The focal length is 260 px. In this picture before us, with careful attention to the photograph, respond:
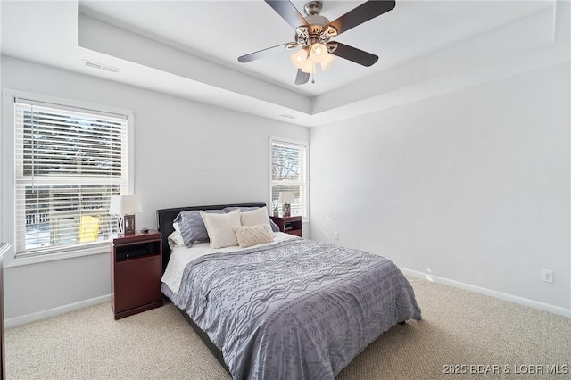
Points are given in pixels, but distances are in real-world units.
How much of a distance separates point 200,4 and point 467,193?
356 cm

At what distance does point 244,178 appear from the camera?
4.18 m

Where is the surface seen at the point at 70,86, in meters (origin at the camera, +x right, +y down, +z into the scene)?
(-2.28, -1.10, 2.71)

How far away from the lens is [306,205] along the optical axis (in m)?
5.20

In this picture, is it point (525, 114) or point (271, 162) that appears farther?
point (271, 162)

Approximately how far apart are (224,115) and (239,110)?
0.27m

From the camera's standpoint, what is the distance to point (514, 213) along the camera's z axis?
290 centimetres

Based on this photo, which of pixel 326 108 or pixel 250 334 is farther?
pixel 326 108

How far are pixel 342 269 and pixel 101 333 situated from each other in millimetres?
2240

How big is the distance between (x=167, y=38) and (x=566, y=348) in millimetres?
4546

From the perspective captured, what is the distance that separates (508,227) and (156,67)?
14.0 feet

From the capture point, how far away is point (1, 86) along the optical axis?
240 cm

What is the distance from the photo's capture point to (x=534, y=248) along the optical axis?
277 centimetres

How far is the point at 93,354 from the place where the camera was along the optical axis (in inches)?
80.3

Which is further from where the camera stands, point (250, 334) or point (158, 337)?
point (158, 337)

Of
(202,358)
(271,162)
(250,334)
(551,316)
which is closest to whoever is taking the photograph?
(250,334)

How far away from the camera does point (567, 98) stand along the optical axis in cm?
257

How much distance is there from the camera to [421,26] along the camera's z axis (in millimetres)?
2434

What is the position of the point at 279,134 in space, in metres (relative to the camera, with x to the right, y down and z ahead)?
(-0.11, -1.02, 4.68)

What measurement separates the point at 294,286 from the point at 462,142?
290cm

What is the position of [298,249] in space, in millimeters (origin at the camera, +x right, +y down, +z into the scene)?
(142, 650, 2814)

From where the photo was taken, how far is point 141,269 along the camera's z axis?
2.71m

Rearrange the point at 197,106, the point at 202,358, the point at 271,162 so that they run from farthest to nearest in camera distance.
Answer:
1. the point at 271,162
2. the point at 197,106
3. the point at 202,358
